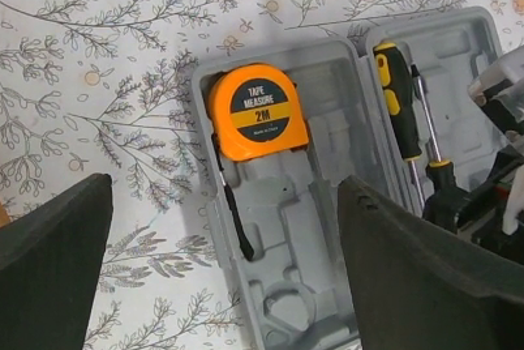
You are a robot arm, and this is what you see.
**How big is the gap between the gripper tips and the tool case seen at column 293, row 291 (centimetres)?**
21.0

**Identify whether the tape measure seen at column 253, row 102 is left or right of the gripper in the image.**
right

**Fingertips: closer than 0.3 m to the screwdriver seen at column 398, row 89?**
yes

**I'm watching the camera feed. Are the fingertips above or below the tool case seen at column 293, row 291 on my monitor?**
above

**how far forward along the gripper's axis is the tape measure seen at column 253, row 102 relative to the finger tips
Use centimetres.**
13.3

